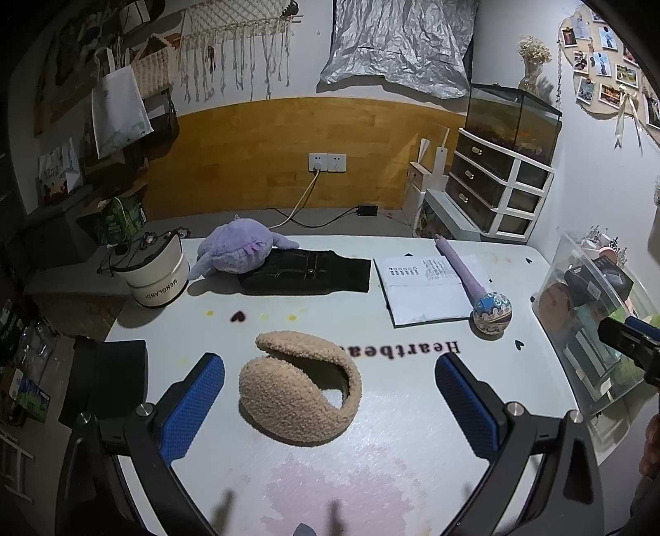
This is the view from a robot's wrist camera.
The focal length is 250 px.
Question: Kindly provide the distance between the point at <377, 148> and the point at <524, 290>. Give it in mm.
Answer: roughly 835 mm

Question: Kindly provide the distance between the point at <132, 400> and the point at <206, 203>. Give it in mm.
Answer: roughly 1075 mm

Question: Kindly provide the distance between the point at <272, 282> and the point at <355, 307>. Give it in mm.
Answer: roughly 163 mm

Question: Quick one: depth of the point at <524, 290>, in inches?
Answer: roughly 19.5 in

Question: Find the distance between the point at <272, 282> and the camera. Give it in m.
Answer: roughly 0.468 m

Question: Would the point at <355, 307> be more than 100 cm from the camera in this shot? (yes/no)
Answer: no

